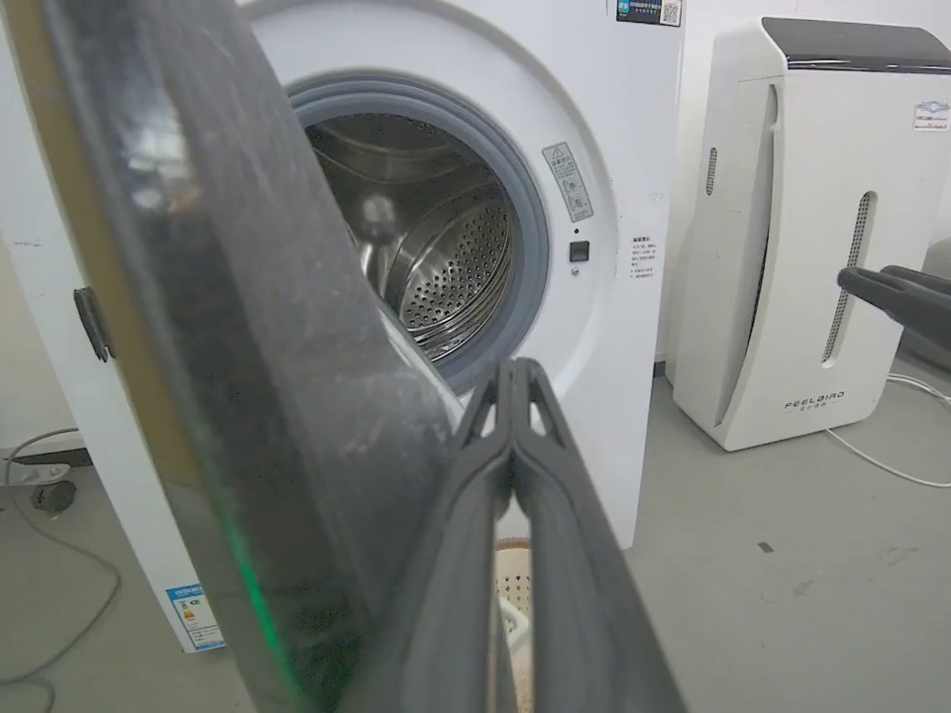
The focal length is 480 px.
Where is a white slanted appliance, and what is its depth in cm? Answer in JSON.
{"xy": [816, 249], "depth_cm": 78.2}
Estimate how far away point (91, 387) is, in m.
0.427
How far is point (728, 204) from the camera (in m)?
0.828
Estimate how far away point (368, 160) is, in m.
0.767
